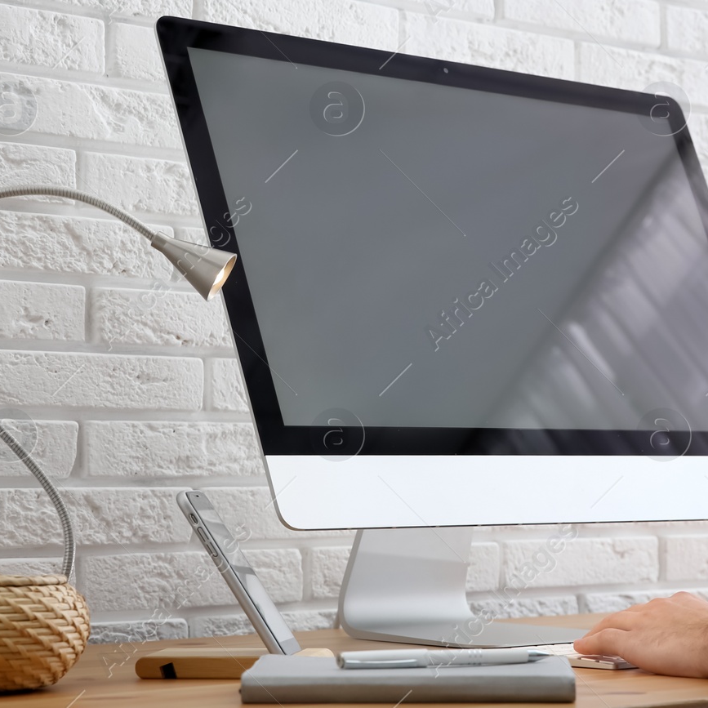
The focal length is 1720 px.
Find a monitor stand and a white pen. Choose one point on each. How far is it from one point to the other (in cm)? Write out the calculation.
Monitor stand: pixel (424, 592), depth ≈ 157.7 cm
White pen: pixel (437, 656), depth ≈ 124.9 cm
Gap in the image plane ≈ 2.8 cm
Depth gap = 157.7 − 124.9 = 32.8 cm
Total distance = √(gap in the image plane² + depth gap²) = √(2.8² + 32.8²) = 32.9 cm
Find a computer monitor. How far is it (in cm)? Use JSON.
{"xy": [471, 305], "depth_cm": 149.7}
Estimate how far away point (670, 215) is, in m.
1.644
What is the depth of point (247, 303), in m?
1.404
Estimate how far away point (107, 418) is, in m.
1.717
